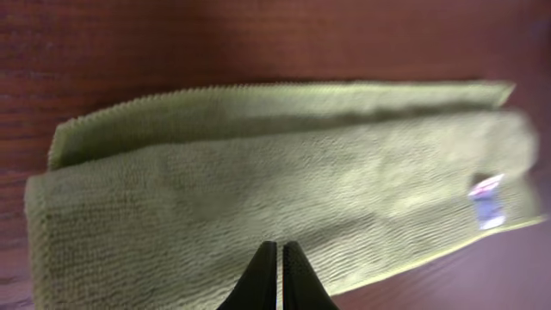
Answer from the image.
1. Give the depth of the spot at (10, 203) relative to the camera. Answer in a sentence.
Seen from the camera, the spot at (10, 203) lies at a depth of 10.6 cm.
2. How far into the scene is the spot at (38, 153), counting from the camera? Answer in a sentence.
The camera is separated from the spot at (38, 153) by 11.0 cm.
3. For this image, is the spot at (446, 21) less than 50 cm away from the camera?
yes
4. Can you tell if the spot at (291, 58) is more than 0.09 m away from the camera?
yes
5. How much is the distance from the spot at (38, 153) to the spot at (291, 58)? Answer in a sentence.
The spot at (291, 58) lies at a distance from the spot at (38, 153) of about 12.7 cm.
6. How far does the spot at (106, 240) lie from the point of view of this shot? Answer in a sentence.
The distance between the lens and the spot at (106, 240) is 9.2 cm.
